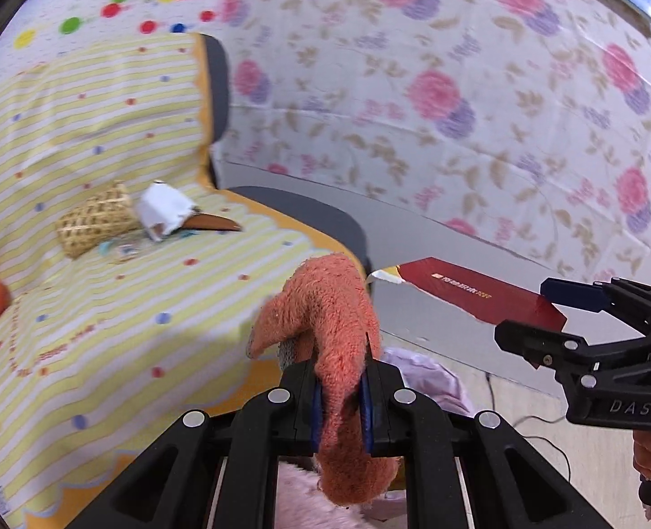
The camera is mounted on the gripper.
Work out whether point (471,157) or the orange towel at (333,323) is the more distant one. Answer: point (471,157)
Now find how far the floral sheet at (472,124) is from the orange towel at (333,323). [cm] Answer: 53.9
What's the distance between point (471,157) and the yellow striped cover at (112,282) in cm? Answer: 64.0
Where along the depth axis is the floral sheet at (472,124), counting from the camera in cm? Answer: 44.6
